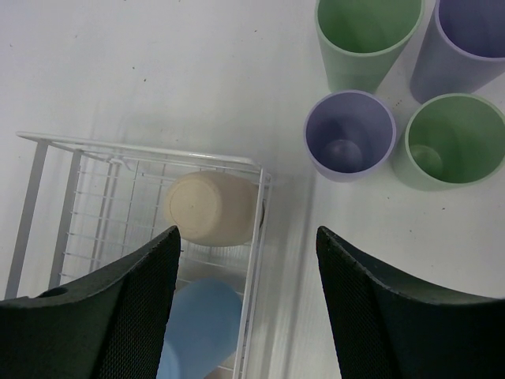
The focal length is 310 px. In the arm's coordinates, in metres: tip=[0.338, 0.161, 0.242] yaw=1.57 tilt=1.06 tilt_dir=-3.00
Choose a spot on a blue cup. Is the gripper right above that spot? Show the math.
Blue cup: at (203, 321)
Spot straight below the gripper: (293, 239)
Gap right in the picture ≈ -0.063 m
Gap up in the picture ≈ -0.068 m
Picture right, in the arm's axes = (cos(yaw), sin(yaw)) = (cos(1.57), sin(1.57)) = (0.001, 1.000)
Picture up, in the arm's axes = (-sin(yaw), cos(yaw)) = (-1.000, 0.001)
Move = gap right × picture right + gap up × picture up = -0.063 × (0.001, 1.000) + (-0.068) × (-1.000, 0.001) = (0.068, -0.063) m
Goal = tip + move = (0.338, 0.161) + (0.068, -0.063) = (0.406, 0.098) m
Distance to move = √(0.068² + (-0.063)²) = 0.093 m
Lined up (within 0.02 m)? 0.093 ≥ 0.02, so no
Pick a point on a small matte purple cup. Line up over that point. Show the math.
Small matte purple cup: at (349, 136)
Spot straight below the gripper: (293, 239)
Gap right in the picture ≈ 0.069 m
Gap up in the picture ≈ 0.117 m
Picture right, in the arm's axes = (cos(yaw), sin(yaw)) = (cos(1.57), sin(1.57)) = (0.001, 1.000)
Picture up, in the arm's axes = (-sin(yaw), cos(yaw)) = (-1.000, 0.001)
Move = gap right × picture right + gap up × picture up = 0.069 × (0.001, 1.000) + 0.117 × (-1.000, 0.001) = (-0.117, 0.069) m
Goal = tip + move = (0.338, 0.161) + (-0.117, 0.069) = (0.221, 0.230) m
Distance to move = √((-0.117)² + 0.069²) = 0.136 m
Lined up already (within 0.02 m)? 0.136 ≥ 0.02, so no
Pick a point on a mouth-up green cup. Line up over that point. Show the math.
Mouth-up green cup: at (451, 148)
Spot straight below the gripper: (293, 239)
Gap right in the picture ≈ 0.169 m
Gap up in the picture ≈ 0.092 m
Picture right, in the arm's axes = (cos(yaw), sin(yaw)) = (cos(1.57), sin(1.57)) = (0.001, 1.000)
Picture up, in the arm's axes = (-sin(yaw), cos(yaw)) = (-1.000, 0.001)
Move = gap right × picture right + gap up × picture up = 0.169 × (0.001, 1.000) + 0.092 × (-1.000, 0.001) = (-0.092, 0.169) m
Goal = tip + move = (0.338, 0.161) + (-0.092, 0.169) = (0.246, 0.330) m
Distance to move = √((-0.092)² + 0.169²) = 0.192 m
Lined up already (within 0.02 m)? 0.192 ≥ 0.02, so no
